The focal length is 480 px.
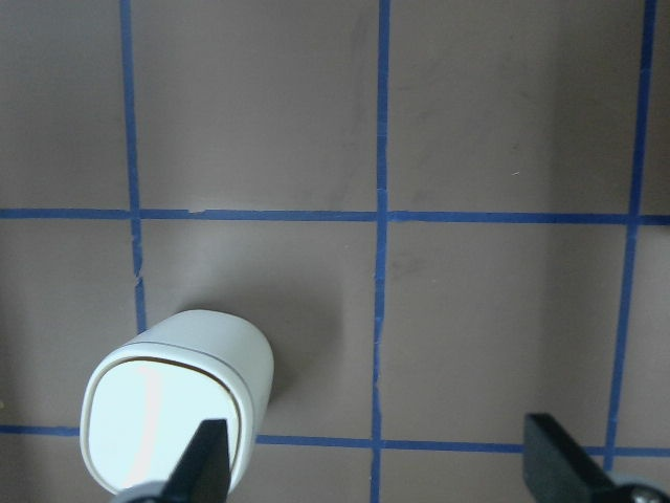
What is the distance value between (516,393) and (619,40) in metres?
0.35

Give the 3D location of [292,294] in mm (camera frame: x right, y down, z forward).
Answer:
(-49, 47, 486)

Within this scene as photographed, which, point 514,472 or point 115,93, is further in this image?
point 514,472

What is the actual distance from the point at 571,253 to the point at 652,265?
79 millimetres

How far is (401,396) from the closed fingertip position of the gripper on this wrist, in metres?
0.35

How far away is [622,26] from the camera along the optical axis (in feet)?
1.41

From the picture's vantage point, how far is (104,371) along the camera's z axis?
0.37m

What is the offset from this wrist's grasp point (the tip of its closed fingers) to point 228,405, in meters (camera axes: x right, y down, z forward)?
(-0.095, 0.057, 0.202)

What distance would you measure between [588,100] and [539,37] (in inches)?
2.86

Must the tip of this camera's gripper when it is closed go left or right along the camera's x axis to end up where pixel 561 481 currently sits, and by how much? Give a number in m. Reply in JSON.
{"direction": "right", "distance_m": 0.045}

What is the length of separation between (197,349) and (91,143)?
0.798 ft

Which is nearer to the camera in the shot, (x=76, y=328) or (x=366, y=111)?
(x=366, y=111)

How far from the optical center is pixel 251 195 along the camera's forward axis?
472mm

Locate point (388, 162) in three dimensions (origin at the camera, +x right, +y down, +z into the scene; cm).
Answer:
(4.5, -8.1, 46.0)

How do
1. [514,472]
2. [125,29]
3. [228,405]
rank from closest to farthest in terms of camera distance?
[228,405]
[125,29]
[514,472]

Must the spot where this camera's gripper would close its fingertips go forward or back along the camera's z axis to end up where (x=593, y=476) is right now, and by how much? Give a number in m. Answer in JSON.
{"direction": "back", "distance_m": 0.049}

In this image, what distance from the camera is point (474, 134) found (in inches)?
17.77

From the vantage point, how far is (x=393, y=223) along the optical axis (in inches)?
18.44

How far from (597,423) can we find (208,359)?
39.2 centimetres

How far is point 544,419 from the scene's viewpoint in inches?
5.48

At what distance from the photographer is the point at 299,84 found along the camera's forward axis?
0.45 m

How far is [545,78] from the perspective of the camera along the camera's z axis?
1.443 feet

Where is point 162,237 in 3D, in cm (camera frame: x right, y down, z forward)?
(-17.8, -1.1, 48.3)

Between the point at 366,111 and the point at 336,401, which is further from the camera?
the point at 336,401

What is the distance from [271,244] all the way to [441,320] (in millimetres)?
184

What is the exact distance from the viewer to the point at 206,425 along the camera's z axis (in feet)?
0.45

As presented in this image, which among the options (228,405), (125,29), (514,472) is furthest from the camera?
(514,472)
